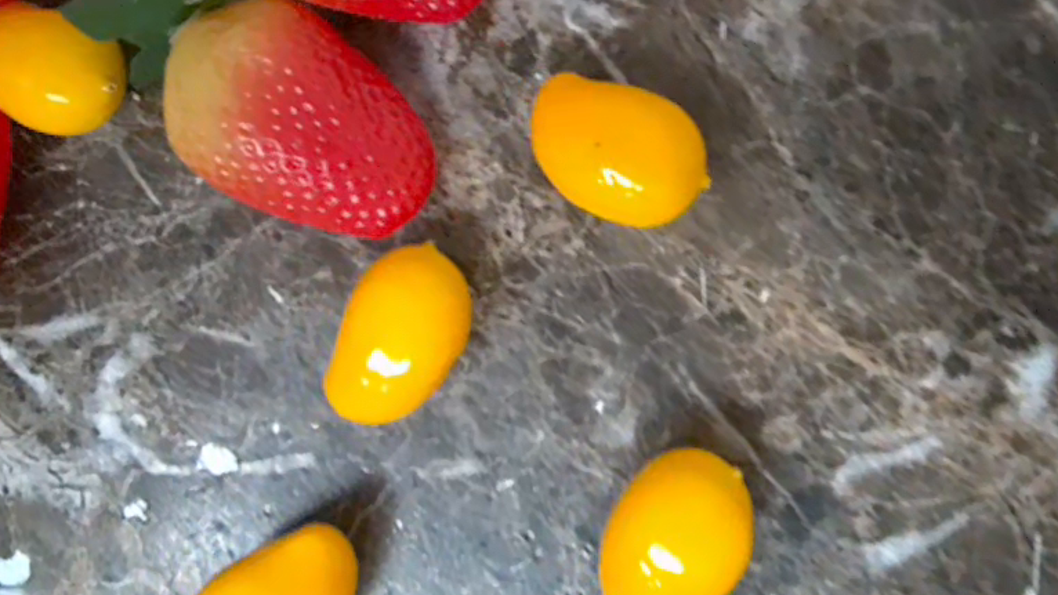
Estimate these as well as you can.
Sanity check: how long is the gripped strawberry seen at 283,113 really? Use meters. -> 0.061 meters
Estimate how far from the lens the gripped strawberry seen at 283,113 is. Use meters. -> 0.189 meters
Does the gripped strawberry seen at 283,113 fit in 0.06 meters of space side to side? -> yes
